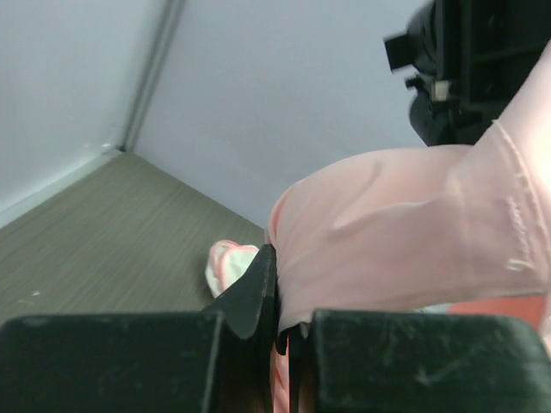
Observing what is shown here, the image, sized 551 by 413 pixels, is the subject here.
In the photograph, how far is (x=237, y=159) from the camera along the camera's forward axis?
2.650ft

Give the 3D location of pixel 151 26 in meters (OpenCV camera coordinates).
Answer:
(-0.229, -0.333, 0.691)

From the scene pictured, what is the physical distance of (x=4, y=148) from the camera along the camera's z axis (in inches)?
20.33

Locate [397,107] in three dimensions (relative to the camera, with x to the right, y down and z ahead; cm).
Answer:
(23.1, -18.7, 69.7)

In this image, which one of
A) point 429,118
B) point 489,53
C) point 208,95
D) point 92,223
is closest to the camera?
point 489,53

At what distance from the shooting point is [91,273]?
0.56 m

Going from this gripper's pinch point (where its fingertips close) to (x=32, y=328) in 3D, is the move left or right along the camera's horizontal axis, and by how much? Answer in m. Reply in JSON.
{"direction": "left", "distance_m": 0.024}

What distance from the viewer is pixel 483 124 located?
0.24 meters

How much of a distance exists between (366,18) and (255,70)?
22.2cm

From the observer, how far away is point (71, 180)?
680mm

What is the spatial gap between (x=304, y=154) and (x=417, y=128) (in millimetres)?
462

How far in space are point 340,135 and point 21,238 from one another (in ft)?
1.87

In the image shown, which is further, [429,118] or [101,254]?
[101,254]

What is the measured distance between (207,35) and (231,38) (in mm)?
46

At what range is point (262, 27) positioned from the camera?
0.68m

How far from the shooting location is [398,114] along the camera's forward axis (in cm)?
70.1

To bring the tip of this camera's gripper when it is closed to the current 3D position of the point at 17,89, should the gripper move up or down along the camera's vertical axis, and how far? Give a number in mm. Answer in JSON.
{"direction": "up", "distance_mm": 168}

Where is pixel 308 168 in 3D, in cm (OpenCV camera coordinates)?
(7.1, -8.1, 78.6)

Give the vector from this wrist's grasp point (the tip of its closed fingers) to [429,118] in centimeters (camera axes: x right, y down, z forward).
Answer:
(12.0, -8.9, 14.2)

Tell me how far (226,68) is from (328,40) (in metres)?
0.20

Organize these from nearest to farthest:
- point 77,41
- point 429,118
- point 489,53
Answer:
point 489,53
point 429,118
point 77,41

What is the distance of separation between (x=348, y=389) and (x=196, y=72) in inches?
30.83

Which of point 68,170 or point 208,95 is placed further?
point 208,95

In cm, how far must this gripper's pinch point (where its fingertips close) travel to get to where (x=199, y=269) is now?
54.3

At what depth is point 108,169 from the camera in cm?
75.3

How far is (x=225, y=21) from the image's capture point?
68.9 centimetres

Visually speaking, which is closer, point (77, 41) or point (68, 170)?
point (77, 41)
